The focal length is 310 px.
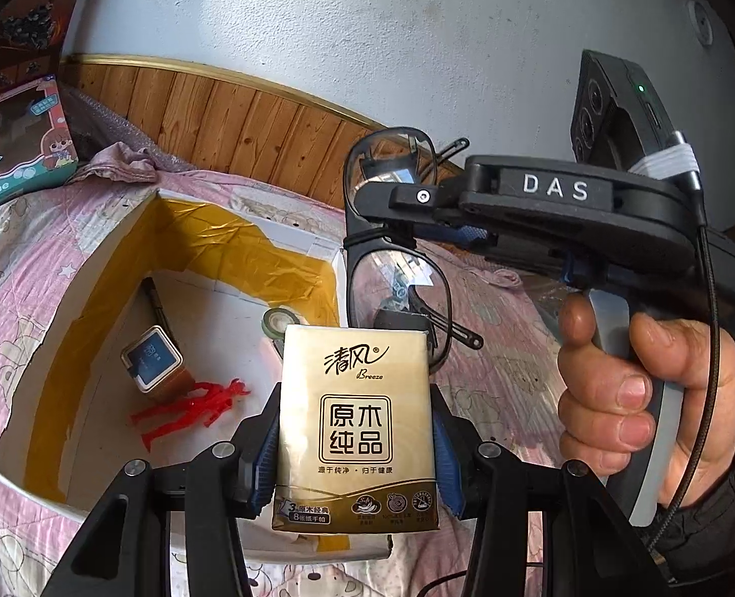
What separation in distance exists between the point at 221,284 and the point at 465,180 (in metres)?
0.342

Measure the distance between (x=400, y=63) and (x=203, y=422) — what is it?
26.65 inches

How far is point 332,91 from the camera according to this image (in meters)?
0.517

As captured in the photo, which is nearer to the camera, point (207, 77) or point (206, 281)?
point (206, 281)

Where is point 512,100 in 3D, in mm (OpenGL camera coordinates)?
(342, 467, -562)

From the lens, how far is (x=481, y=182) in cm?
8.9

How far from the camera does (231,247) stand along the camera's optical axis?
0.327 meters

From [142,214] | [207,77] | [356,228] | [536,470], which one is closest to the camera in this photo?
[536,470]

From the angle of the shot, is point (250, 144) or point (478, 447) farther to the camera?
point (250, 144)

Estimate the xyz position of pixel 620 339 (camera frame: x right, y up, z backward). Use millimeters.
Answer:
(102, -15, -93)

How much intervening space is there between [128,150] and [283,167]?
0.344 metres

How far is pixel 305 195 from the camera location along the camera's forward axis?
65.5 centimetres

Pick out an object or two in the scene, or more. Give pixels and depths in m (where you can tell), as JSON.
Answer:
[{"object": "open white cardboard box", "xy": [104, 280], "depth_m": 0.196}, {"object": "smartwatch", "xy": [154, 364], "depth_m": 0.206}, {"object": "gold tissue pack", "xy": [355, 427], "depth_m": 0.090}, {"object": "glasses", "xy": [397, 251]}]

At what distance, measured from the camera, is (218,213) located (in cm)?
29.4

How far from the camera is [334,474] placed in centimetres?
8.1

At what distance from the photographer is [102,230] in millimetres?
326

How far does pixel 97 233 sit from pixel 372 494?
0.486 meters

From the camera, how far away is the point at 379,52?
47.2 cm
